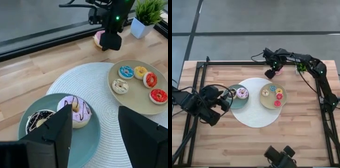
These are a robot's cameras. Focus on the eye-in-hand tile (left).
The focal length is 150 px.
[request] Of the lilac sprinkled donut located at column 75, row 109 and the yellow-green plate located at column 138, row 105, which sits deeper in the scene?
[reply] the yellow-green plate
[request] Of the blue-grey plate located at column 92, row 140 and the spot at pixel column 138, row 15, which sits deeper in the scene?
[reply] the spot at pixel column 138, row 15
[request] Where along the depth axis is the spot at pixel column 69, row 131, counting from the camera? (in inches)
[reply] 3.6 in
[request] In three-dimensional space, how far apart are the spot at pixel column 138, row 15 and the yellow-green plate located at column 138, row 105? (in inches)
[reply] 13.7 in
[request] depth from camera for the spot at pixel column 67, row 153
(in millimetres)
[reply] 88 mm
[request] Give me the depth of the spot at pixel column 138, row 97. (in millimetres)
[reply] 443 mm
